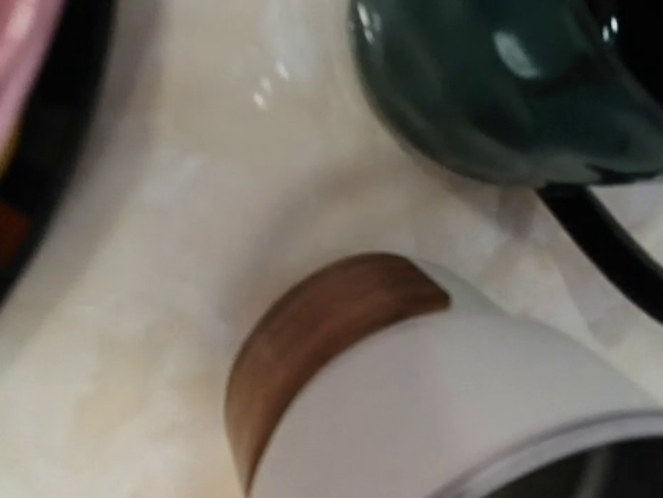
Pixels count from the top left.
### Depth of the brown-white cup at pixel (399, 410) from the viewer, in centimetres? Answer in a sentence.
It's about 9.0 centimetres away.

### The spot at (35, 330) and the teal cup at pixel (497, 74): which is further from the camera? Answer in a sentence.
The farther one is the spot at (35, 330).

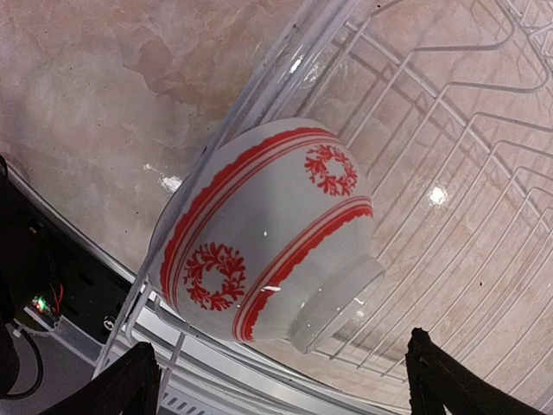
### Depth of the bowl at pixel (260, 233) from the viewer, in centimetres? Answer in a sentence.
It's about 9.5 centimetres away.

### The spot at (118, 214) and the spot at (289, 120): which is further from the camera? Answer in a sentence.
The farther one is the spot at (118, 214).

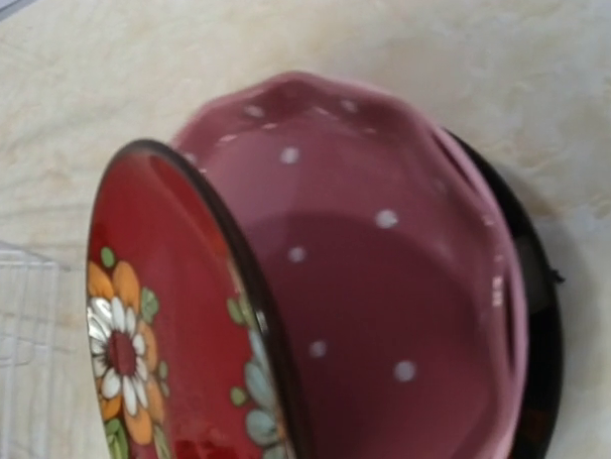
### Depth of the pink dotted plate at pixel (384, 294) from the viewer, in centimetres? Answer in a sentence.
It's about 16.3 centimetres away.

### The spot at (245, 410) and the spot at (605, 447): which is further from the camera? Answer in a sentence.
The farther one is the spot at (605, 447).

